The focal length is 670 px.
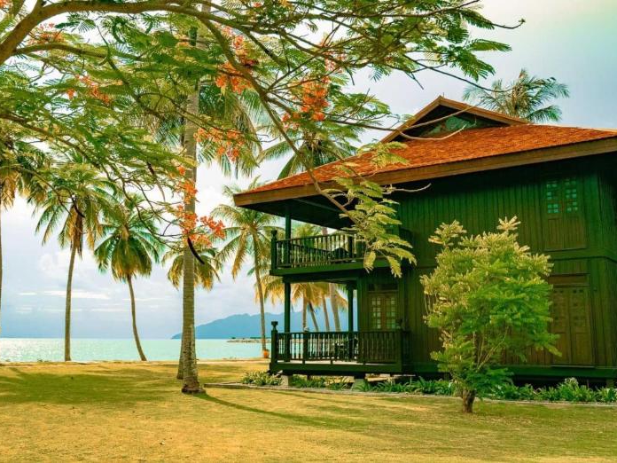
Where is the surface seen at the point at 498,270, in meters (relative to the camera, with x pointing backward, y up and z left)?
(-11.17, -0.65, -3.15)

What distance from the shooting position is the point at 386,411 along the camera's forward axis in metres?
12.3

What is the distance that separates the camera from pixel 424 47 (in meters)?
6.18

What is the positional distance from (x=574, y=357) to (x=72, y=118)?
1228cm

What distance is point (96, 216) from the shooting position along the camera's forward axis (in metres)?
29.5

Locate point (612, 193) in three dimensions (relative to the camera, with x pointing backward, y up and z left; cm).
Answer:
(-1670, 93, -748)

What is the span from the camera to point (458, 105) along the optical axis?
19312mm

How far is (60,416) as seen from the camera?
11.5 meters

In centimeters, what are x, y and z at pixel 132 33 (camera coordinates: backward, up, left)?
(-637, 190, 168)

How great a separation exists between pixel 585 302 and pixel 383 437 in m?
8.29

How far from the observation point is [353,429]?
993 cm

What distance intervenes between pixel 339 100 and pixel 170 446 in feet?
15.3

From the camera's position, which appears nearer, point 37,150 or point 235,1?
point 37,150

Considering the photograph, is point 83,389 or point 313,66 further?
point 83,389

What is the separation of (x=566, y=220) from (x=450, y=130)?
5.69 m

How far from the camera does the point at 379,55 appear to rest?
20.7 feet

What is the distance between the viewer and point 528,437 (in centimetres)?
922

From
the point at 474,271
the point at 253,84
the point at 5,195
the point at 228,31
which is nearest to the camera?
the point at 253,84

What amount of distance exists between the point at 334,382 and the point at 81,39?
1209cm

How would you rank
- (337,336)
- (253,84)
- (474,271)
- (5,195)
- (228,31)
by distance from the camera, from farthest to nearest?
(5,195) → (337,336) → (474,271) → (228,31) → (253,84)

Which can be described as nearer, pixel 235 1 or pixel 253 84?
pixel 253 84

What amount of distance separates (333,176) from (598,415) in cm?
729

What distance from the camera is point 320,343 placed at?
59.0 ft
